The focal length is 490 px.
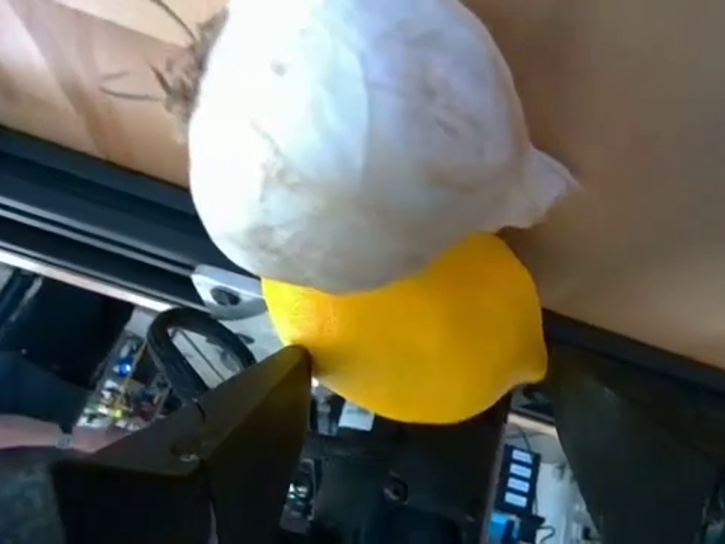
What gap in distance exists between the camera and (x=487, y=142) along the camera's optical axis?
55mm

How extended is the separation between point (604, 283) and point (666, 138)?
0.193 ft

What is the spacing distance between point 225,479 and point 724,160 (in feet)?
0.313

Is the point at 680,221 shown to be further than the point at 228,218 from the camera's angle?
Yes

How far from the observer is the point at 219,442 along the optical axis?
6.2 cm

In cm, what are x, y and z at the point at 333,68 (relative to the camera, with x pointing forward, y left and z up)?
(4.8, 0.3, 2.0)

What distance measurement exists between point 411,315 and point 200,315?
0.385 feet

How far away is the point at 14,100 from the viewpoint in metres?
0.136

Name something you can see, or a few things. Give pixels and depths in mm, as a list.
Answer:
- yellow lemon [417, 340]: 92 mm
- white garlic bulb [357, 136]: 49 mm

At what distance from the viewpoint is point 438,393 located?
0.094 metres

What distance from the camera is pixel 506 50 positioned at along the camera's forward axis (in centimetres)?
7.6

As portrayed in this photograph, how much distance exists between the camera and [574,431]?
90mm

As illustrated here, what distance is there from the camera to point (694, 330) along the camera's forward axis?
0.141 metres

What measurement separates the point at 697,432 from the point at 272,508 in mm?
65

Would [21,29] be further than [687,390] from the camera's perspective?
No

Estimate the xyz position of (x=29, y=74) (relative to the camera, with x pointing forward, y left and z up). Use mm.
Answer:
(123, 80, 48)

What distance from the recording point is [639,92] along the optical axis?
0.075 m

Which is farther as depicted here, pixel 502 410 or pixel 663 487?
pixel 502 410
